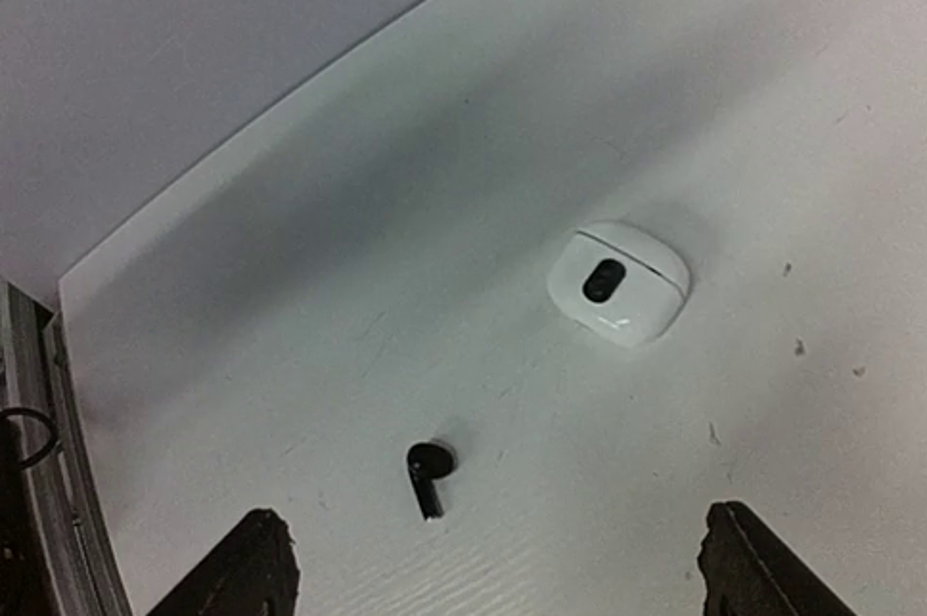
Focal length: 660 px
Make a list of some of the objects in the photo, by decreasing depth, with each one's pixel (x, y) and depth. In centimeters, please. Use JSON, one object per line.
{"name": "black wireless earbud", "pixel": [428, 463], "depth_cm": 25.1}
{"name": "white earbud case", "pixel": [615, 280], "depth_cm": 25.0}

